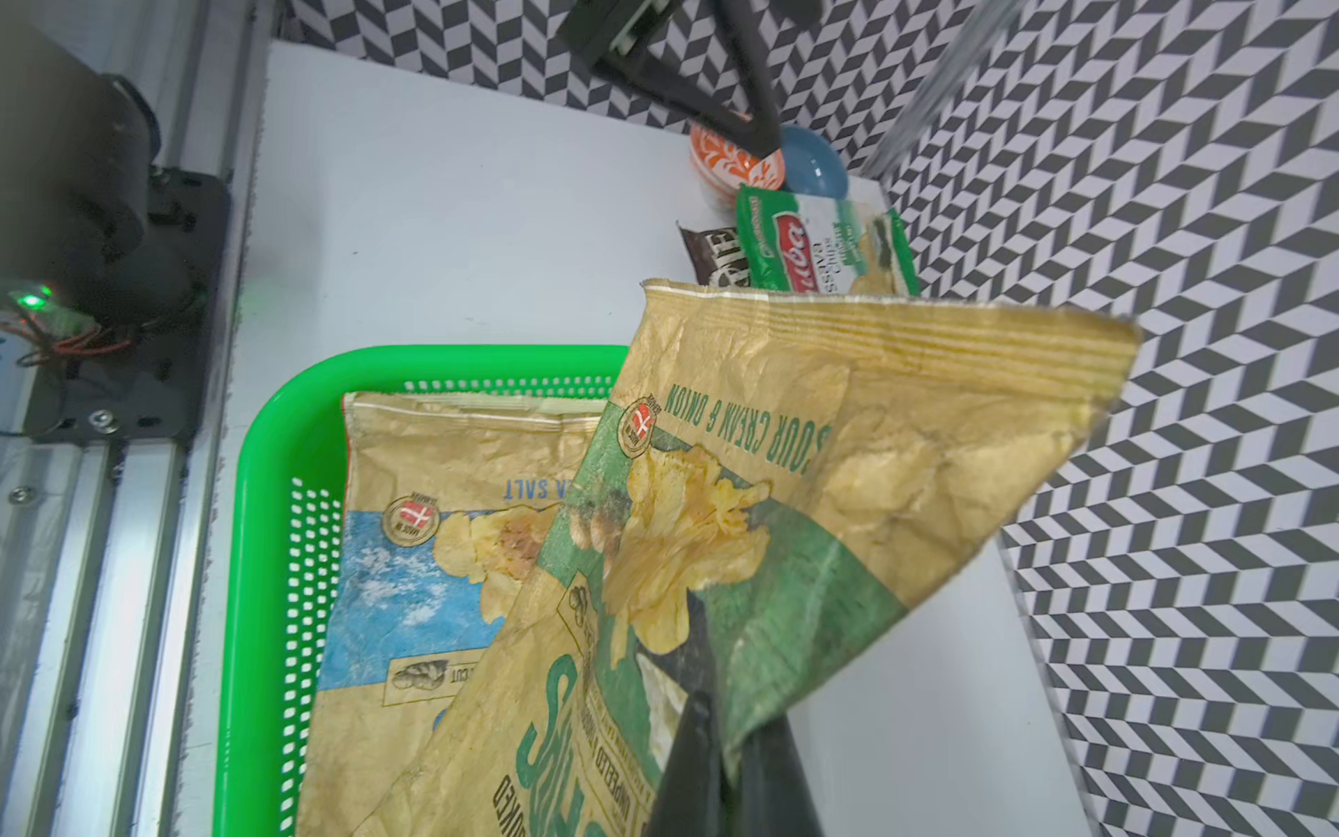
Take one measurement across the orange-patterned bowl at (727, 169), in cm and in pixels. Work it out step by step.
True size: about 11.1 cm
Edge pixels: (692, 161), (778, 188)
Size in the image = sqrt((778 - 692)^2 + (188 - 161)^2) = 90 px
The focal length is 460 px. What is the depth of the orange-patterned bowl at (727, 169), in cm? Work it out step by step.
Depth = focal length * true size / size in the image = 460 * 11.1 / 90 = 56.7 cm
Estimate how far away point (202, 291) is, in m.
0.332
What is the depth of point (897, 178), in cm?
68.0
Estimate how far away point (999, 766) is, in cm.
46.7
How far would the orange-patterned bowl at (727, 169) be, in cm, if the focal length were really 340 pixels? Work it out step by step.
Depth = focal length * true size / size in the image = 340 * 11.1 / 90 = 41.9 cm
